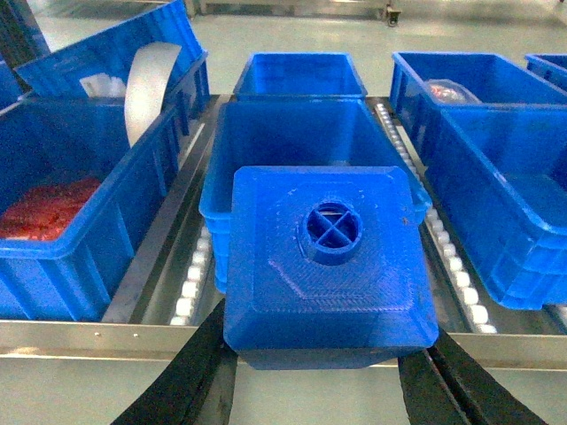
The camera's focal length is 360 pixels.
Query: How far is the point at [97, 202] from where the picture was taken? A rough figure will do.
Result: The camera is 49 cm from the point at [97, 202].
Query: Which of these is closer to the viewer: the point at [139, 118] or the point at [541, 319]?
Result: I'd say the point at [541, 319].
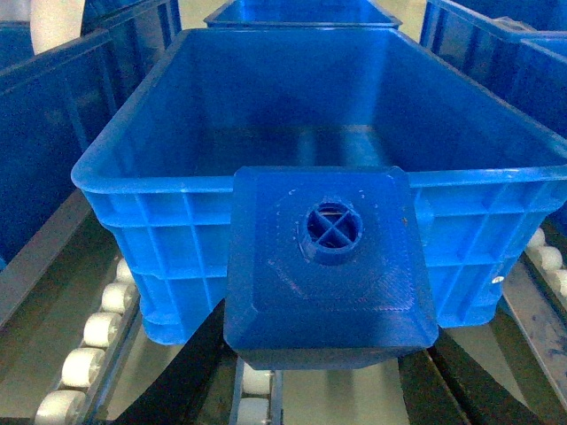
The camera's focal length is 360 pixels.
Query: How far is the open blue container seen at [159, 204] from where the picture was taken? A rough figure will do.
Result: The camera is 20 cm from the open blue container seen at [159, 204].
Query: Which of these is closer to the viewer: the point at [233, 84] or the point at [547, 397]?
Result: I'd say the point at [547, 397].
